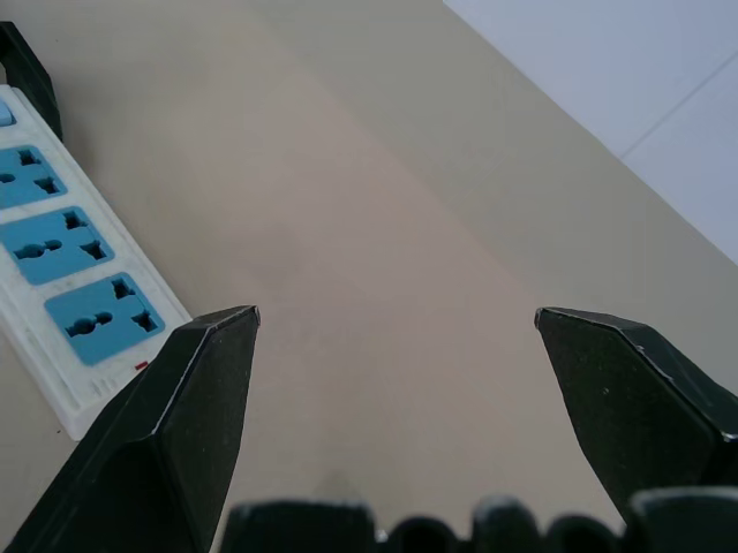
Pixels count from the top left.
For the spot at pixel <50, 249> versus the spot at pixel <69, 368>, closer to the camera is the spot at pixel <69, 368>.
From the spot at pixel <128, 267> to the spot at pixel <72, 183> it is 5.5 centimeters.
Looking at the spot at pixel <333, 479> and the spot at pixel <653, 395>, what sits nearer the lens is the spot at pixel <653, 395>.
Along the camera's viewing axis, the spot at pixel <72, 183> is 22.4 centimeters out.
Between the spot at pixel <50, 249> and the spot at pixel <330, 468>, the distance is 16.4 centimeters.
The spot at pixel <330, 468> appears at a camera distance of 21.7 centimeters.
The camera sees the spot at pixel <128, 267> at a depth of 21.4 centimeters.
